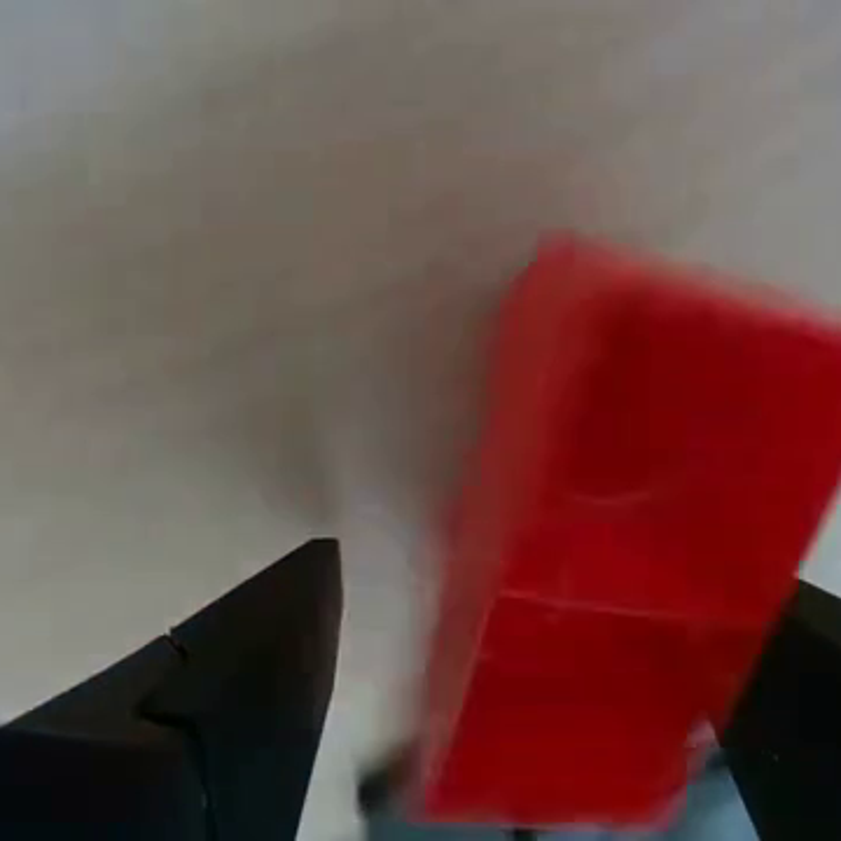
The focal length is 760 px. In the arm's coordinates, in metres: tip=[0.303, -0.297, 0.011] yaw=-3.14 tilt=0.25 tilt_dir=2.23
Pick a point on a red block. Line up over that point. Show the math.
Red block: pixel (641, 561)
Going straight down, the gripper lands at: (500, 560)
Offset right in the picture ≈ 0.008 m
Offset up in the picture ≈ 0.021 m
Picture right, in the arm's axes = (cos(yaw), sin(yaw)) = (cos(-3.14), sin(-3.14)) = (-1.000, -0.002)
Picture up, in the arm's axes = (-sin(yaw), cos(yaw)) = (0.002, -1.000)
Move = offset right × picture right + offset up × picture up = 0.008 × (-1.000, -0.002) + 0.021 × (0.002, -1.000) = (-0.008, -0.021) m
Goal = tip + move = (0.303, -0.297) + (-0.008, -0.021) = (0.295, -0.318) m
Length of the move = √((-0.008)² + (-0.021)²) = 0.022 m
Lined up to begin with (within 0.02 m)? 0.022 ≥ 0.02, so no
